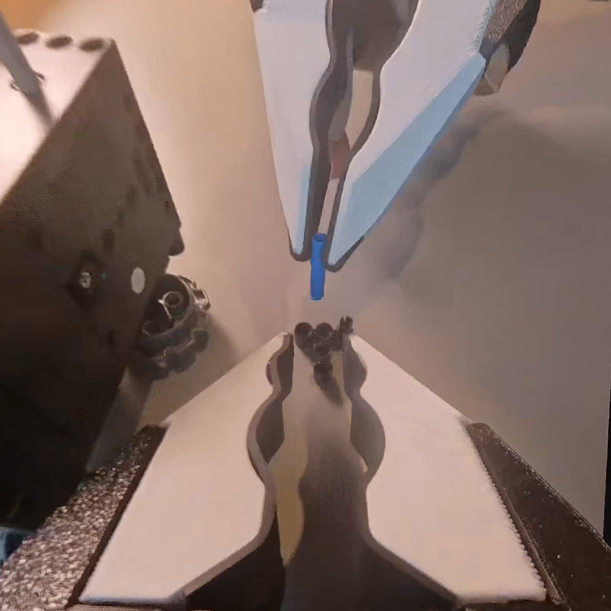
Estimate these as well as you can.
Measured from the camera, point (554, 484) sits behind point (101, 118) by 1.4 in.
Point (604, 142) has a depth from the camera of 9.8 in.
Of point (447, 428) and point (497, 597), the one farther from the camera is point (447, 428).
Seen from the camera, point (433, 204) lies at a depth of 8.8 in.
